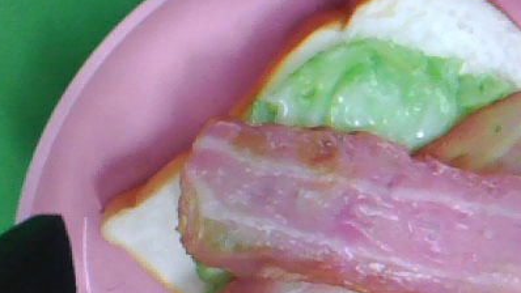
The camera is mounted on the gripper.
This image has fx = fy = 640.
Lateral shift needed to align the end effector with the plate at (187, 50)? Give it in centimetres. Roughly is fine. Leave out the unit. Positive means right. -4
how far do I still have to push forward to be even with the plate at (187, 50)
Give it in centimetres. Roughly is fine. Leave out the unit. 9
